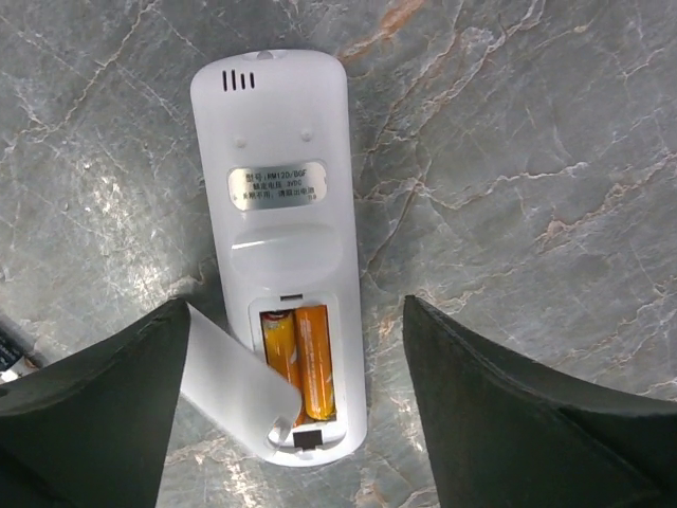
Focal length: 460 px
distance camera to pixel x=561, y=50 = 5.8 in
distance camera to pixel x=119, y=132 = 5.4 in
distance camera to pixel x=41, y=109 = 5.2 in
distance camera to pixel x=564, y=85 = 6.0 in
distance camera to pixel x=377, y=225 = 6.3 in
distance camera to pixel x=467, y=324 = 7.0 in
